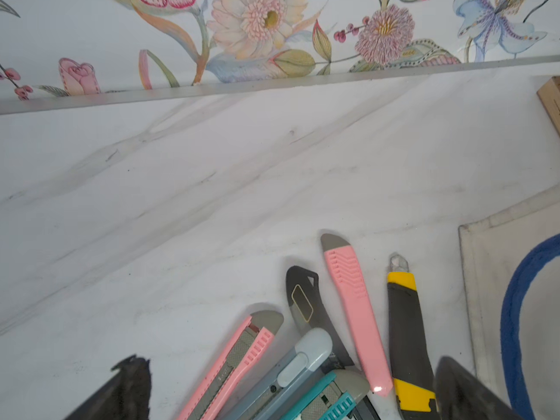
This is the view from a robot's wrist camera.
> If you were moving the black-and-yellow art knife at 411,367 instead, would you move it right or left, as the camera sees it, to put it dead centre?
Left
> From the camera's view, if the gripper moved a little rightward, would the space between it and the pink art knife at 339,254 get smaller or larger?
Smaller
